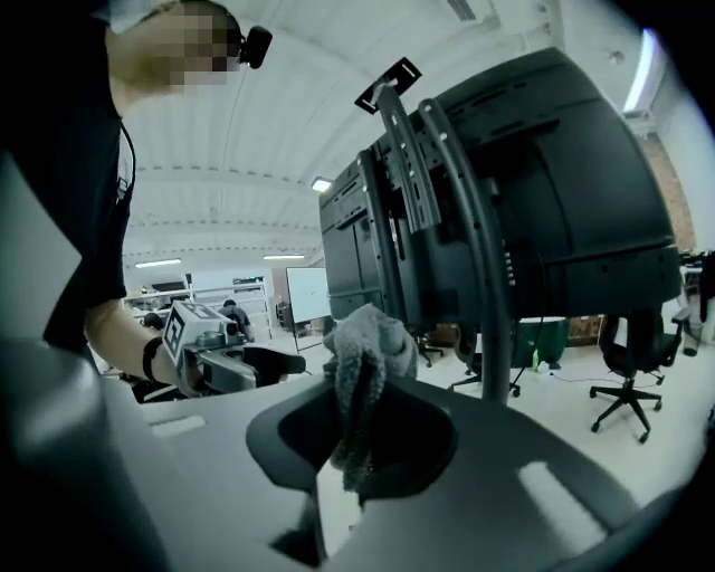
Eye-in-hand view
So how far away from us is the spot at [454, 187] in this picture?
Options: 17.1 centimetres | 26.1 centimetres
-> 26.1 centimetres
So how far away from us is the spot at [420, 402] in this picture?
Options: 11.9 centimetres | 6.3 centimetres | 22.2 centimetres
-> 6.3 centimetres
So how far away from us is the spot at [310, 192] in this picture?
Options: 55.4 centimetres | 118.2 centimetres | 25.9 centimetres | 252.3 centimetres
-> 252.3 centimetres
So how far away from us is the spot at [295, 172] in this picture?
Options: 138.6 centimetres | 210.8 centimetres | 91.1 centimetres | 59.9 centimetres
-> 210.8 centimetres
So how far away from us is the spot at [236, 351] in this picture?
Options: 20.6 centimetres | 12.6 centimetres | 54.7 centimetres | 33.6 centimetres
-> 20.6 centimetres
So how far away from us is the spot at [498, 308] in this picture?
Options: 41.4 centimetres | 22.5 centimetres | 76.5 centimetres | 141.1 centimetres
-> 22.5 centimetres
